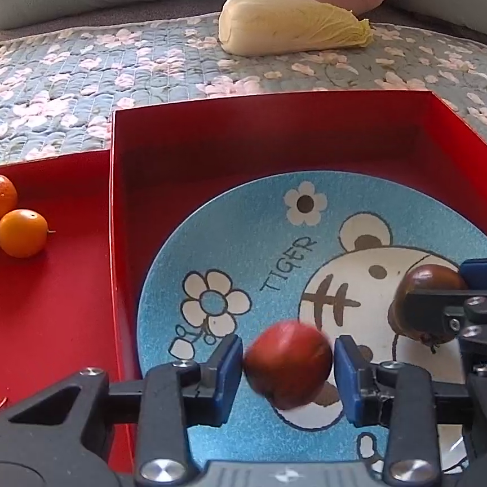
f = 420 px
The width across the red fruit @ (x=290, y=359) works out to three centimetres.
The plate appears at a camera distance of twenty-six centimetres.
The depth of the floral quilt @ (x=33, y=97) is thirty-eight centimetres.
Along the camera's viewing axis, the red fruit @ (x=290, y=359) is thirteen centimetres out.
